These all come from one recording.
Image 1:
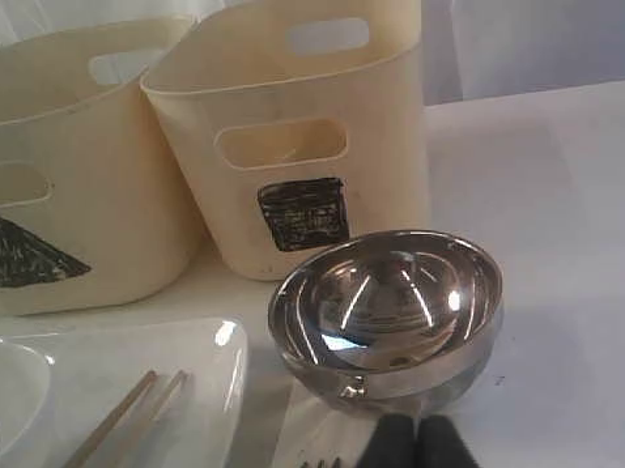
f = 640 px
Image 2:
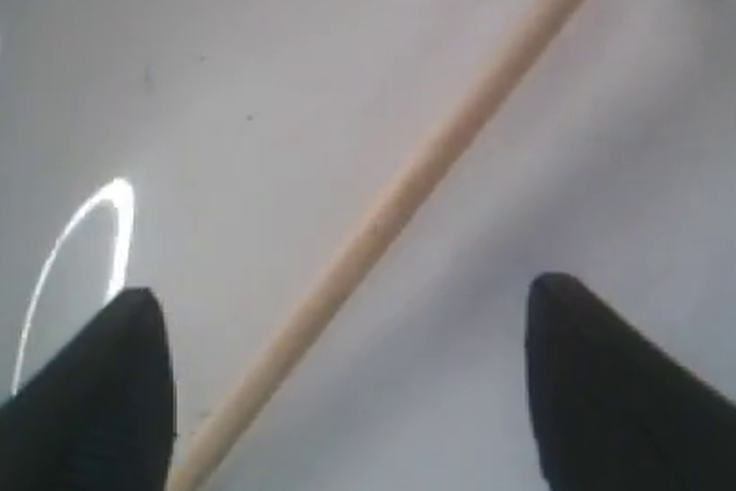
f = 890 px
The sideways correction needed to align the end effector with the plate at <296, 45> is 0.8 centimeters to the left.
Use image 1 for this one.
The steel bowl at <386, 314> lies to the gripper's left.
